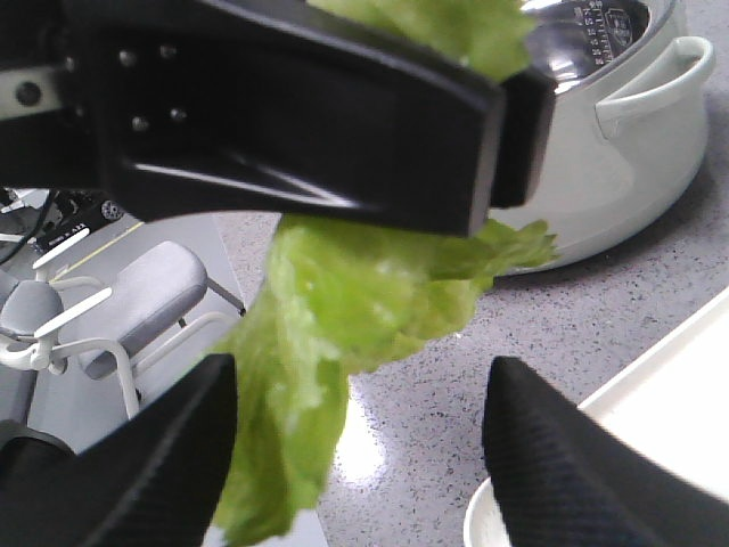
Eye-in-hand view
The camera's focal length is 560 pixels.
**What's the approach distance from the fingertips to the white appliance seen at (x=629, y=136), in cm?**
23.4 centimetres

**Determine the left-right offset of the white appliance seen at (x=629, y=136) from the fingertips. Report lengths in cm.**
15.8 centimetres right

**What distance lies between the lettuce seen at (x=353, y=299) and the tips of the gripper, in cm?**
3.1 centimetres

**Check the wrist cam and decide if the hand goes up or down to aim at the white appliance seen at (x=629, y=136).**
Up

